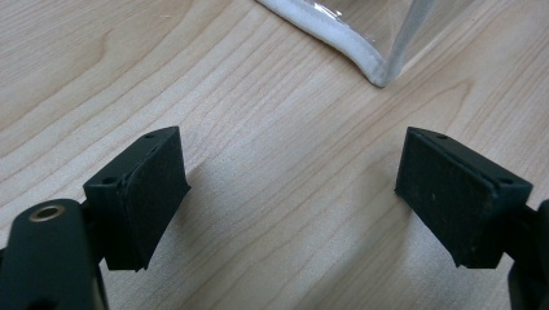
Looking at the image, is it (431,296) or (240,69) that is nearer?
(431,296)

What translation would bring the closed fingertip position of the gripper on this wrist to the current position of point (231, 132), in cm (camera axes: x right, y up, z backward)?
(-2.2, 0.5, -0.6)

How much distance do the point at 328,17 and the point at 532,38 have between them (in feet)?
0.335

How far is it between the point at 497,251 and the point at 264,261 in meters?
0.064

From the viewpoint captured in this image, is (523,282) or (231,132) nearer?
(523,282)

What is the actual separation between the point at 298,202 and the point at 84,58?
4.57 inches

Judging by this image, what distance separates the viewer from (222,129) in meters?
0.114

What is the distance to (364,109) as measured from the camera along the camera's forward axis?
0.120 meters

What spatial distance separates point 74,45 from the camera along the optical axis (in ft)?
0.427

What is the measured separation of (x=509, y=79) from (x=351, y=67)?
7.3 centimetres

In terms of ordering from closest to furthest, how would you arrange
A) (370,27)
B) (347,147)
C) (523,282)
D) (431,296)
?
(523,282) → (431,296) → (347,147) → (370,27)

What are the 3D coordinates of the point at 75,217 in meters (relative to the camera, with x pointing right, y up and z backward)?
(-0.042, -0.013, -0.059)

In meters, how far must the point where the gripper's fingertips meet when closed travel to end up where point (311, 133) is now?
0.013

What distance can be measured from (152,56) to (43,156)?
0.199ft

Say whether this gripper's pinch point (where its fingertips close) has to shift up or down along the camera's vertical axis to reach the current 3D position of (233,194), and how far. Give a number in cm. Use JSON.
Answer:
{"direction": "down", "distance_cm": 1.9}

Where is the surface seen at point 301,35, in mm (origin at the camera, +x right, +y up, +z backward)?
(13, 58, -136)

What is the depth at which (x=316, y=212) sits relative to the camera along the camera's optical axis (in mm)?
102

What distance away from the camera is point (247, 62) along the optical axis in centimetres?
12.8

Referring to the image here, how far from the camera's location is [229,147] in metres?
0.111

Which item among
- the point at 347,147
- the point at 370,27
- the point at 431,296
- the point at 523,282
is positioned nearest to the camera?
the point at 523,282

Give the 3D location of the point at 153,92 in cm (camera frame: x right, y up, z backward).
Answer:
(-5.2, 2.7, -12.1)

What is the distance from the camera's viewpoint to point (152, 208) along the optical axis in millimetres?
71

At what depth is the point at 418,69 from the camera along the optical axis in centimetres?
12.9

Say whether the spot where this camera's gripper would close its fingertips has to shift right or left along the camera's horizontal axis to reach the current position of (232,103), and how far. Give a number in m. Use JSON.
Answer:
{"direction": "left", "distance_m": 0.023}

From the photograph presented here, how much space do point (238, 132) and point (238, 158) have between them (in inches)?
0.45

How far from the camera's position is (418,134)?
8.1cm

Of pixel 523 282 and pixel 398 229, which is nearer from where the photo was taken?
pixel 523 282
